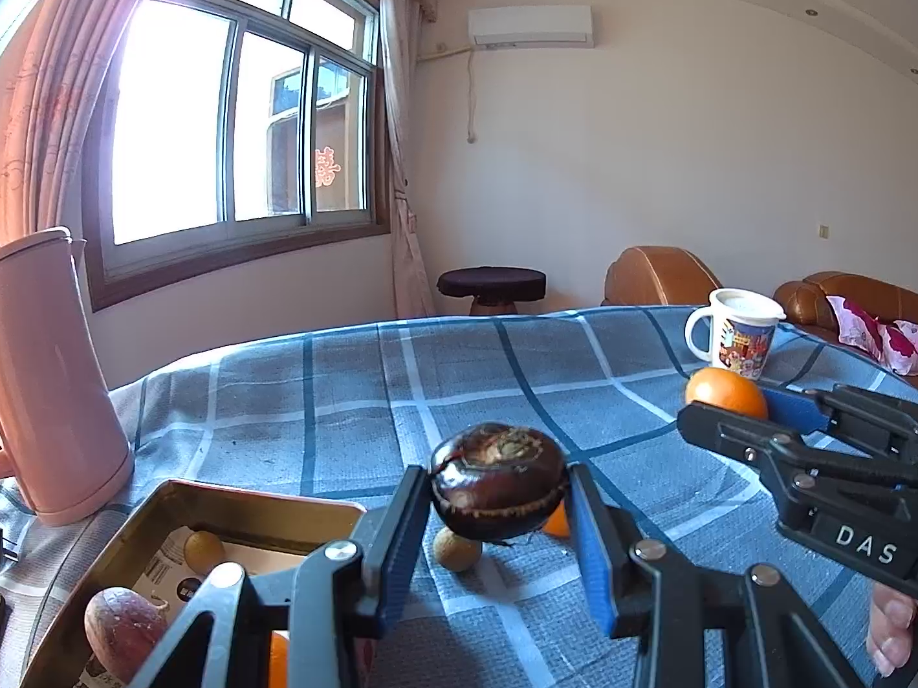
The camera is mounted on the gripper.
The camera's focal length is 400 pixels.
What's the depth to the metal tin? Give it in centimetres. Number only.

18.0

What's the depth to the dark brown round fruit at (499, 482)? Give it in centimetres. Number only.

10.3

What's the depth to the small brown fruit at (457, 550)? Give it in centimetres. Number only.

19.0

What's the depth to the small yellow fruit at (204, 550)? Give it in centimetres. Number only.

16.2

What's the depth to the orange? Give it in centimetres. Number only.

14.4

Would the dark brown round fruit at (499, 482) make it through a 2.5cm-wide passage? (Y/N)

N

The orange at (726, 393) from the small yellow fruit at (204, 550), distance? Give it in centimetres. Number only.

27.6

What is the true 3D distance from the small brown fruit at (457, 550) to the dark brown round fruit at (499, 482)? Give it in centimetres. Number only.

10.9

